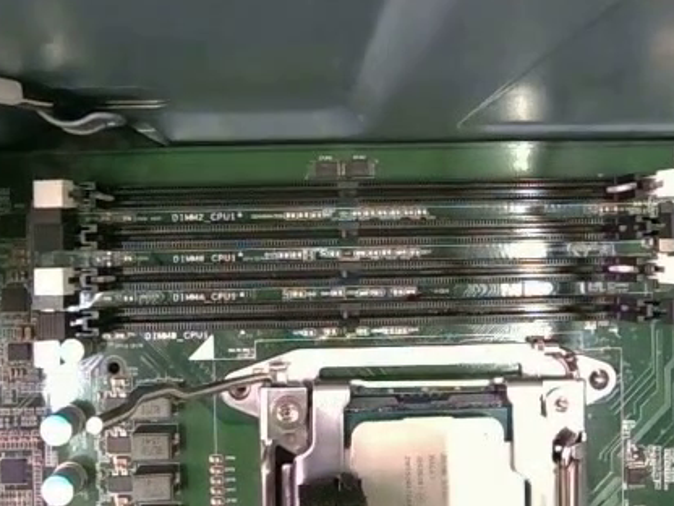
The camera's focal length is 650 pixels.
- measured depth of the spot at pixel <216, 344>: 16.5 centimeters
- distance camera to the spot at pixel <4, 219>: 16.1 centimeters
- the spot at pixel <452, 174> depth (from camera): 16.8 centimeters
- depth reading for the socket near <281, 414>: 16.1 centimeters
